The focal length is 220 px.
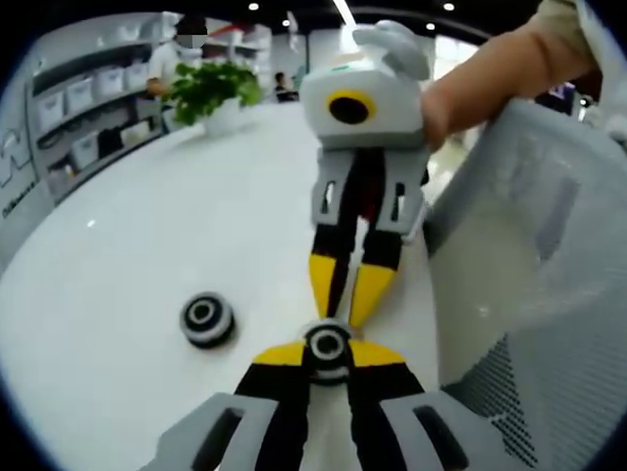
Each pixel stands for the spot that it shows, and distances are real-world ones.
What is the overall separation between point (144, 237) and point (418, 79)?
343 millimetres

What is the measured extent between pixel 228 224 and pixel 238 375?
7.00 inches

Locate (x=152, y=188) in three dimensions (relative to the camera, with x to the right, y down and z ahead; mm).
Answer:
(-337, -97, 375)

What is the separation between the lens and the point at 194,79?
551 mm

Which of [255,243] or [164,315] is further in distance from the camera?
[255,243]

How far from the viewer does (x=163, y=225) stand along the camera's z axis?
0.263 meters

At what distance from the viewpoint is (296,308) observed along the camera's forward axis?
0.546ft

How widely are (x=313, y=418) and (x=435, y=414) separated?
87mm

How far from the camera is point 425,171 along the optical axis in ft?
0.423

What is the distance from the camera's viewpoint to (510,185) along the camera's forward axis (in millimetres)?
153

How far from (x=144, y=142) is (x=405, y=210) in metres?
2.785

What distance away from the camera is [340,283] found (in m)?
0.154

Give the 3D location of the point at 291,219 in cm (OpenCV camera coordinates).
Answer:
(-2.6, -1.8, 26.0)

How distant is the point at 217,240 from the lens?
9.21 inches

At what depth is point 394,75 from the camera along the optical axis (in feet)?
0.297

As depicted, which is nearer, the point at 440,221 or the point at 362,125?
the point at 362,125

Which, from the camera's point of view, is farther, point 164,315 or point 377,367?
point 164,315
